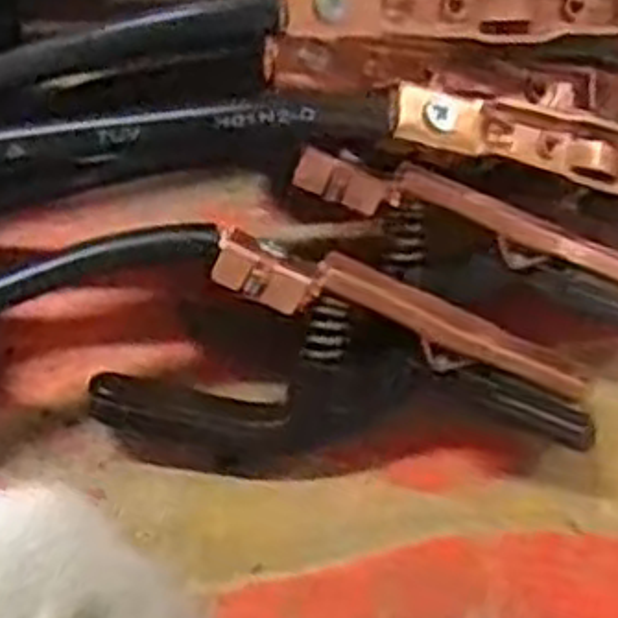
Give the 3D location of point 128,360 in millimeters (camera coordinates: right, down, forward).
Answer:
(-47, 13, 294)

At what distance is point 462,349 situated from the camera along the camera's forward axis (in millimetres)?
271

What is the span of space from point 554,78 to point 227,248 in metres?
0.105

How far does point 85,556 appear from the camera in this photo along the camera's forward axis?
196 mm

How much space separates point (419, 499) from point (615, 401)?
0.189 feet

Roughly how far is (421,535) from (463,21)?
126mm

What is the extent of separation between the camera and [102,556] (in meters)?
0.199

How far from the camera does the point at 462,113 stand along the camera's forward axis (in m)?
0.263

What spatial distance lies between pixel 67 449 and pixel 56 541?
9.6 centimetres

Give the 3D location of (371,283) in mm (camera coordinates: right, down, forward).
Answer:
(15, -6, 271)

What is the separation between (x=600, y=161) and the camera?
28.3 centimetres

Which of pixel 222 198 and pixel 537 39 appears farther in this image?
pixel 222 198

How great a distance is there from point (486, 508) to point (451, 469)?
1.3 cm

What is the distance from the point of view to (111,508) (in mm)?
285

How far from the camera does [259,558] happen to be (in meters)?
0.280

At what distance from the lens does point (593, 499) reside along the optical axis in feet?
0.944

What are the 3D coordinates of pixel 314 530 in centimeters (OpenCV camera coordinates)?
(0.1, 5.5, 28.2)

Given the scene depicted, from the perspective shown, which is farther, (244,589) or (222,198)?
(222,198)

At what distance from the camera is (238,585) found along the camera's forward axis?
0.277 metres

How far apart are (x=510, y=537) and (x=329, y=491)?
0.046 metres
